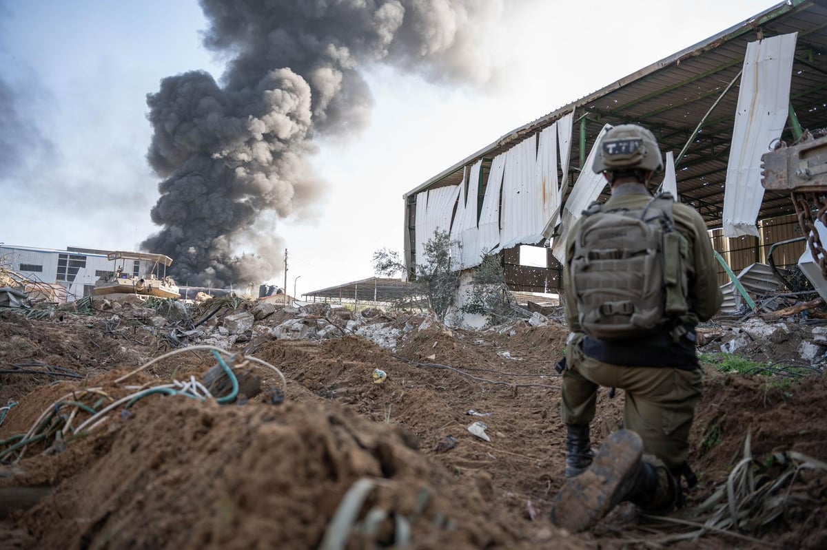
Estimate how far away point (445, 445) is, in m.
3.471
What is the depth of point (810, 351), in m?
5.457
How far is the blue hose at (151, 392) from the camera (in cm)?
247.9
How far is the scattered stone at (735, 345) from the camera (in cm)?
630.9
